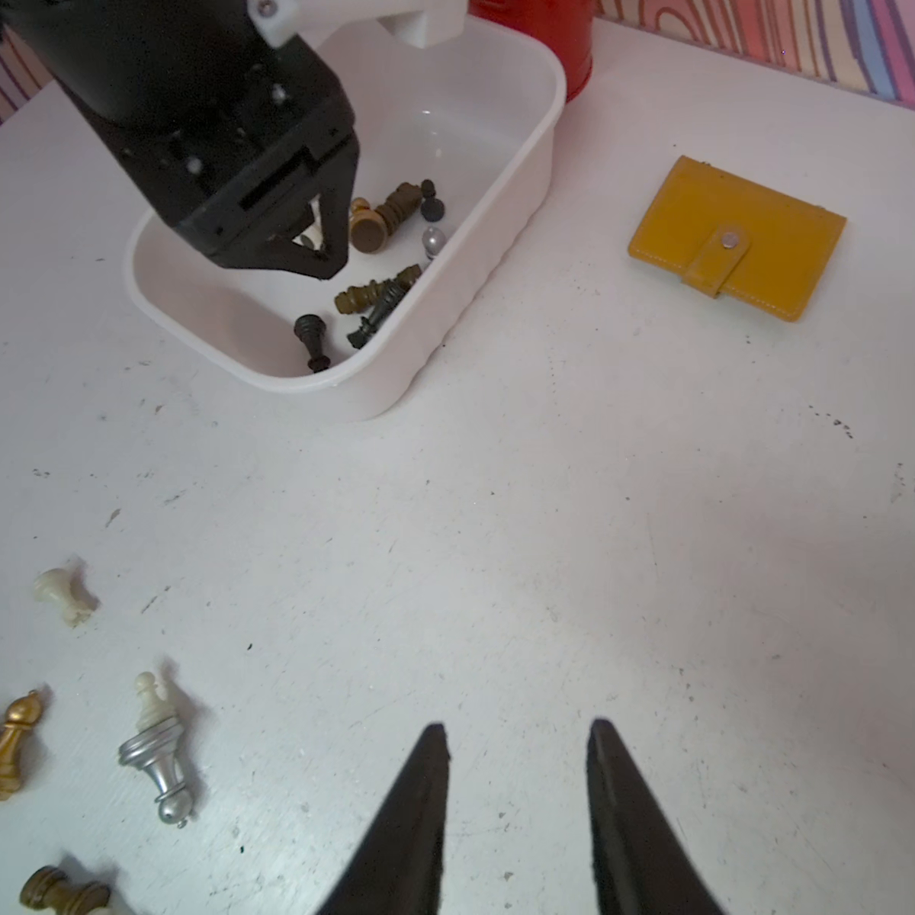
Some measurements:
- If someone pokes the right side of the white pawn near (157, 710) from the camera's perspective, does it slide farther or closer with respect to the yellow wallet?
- farther
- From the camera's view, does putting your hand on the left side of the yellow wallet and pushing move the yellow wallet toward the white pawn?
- no
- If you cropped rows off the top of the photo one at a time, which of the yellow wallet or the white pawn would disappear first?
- the yellow wallet
